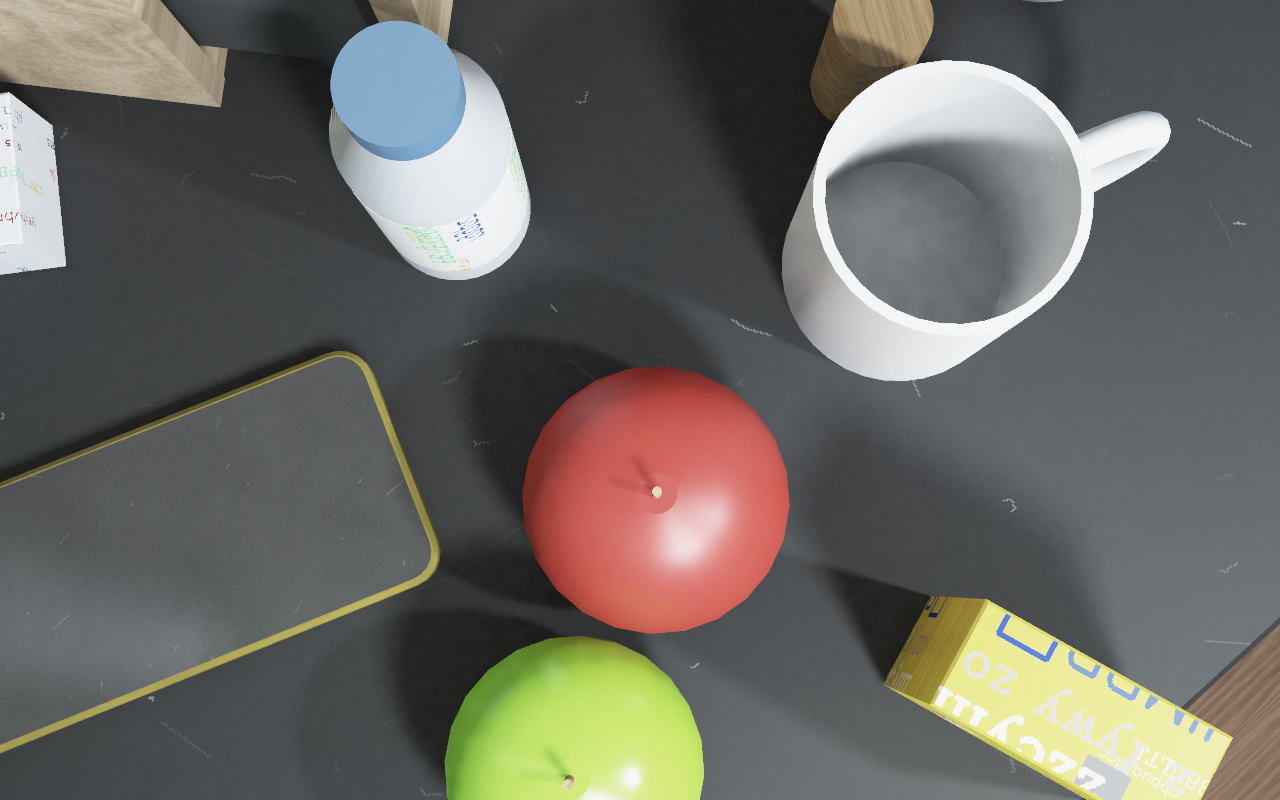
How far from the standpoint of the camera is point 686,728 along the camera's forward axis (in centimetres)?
46.1

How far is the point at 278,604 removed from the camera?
50.3 cm

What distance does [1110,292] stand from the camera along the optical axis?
0.521m

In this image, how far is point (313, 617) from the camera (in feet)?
1.648

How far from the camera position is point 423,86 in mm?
393

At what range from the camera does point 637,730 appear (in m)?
0.447

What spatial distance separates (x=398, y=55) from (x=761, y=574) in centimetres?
17.2

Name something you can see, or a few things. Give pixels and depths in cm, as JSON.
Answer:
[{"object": "box", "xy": [1053, 705], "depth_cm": 42.4}, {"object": "cylinder", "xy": [867, 48], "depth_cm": 46.4}]

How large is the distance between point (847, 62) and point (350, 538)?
19.9 centimetres

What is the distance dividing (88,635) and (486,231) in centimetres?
17.0

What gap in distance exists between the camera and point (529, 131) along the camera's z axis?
0.526 metres

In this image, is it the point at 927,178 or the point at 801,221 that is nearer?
the point at 801,221

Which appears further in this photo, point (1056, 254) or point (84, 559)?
point (84, 559)

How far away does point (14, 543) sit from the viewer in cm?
50.5

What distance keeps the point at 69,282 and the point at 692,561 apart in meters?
0.217

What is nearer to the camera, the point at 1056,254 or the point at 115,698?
the point at 1056,254

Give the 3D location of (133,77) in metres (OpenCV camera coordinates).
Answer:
(-0.150, -0.095, 0.504)

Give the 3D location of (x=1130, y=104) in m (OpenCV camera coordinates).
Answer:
(0.152, -0.091, 0.527)
